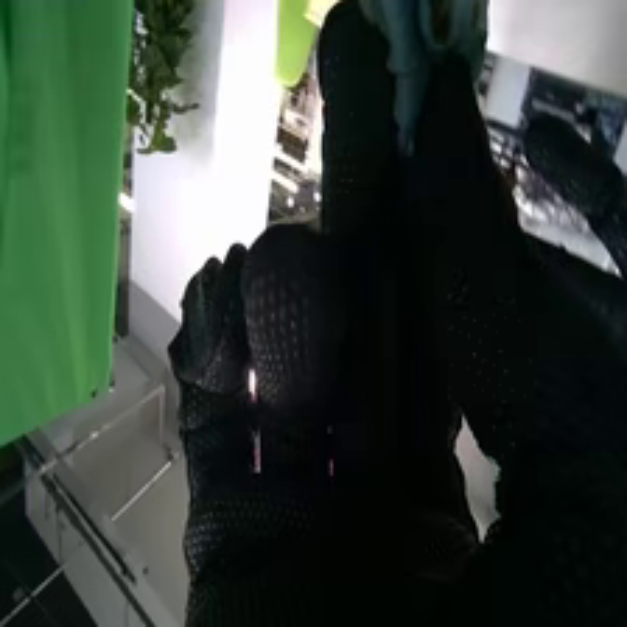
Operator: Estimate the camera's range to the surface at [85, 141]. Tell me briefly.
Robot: It's 109.6 cm away.
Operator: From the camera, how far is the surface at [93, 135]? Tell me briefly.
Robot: Somewhere near 111.3 cm.
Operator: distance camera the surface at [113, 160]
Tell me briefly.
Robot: That's 118.2 cm.
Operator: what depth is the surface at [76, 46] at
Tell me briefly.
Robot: 103.8 cm or so.
